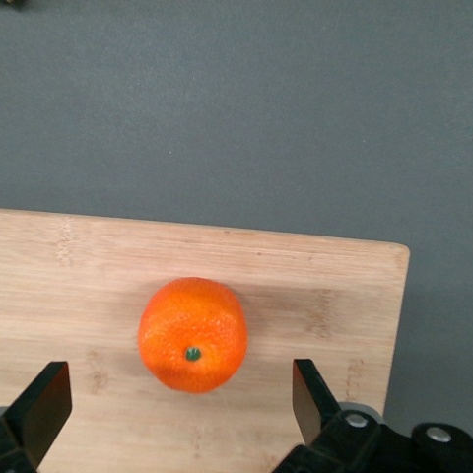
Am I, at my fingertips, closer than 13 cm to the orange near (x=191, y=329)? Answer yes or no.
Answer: Yes
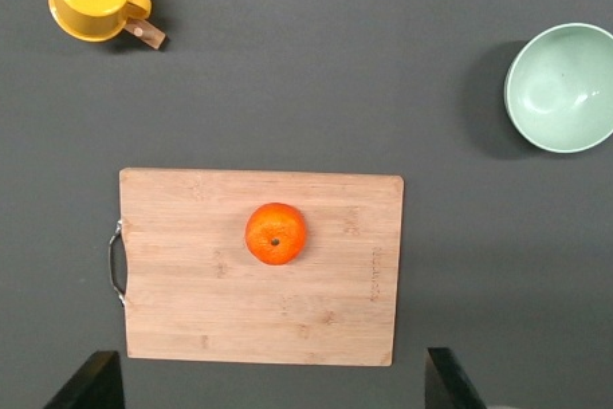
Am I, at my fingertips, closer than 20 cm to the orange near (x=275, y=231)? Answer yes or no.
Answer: No
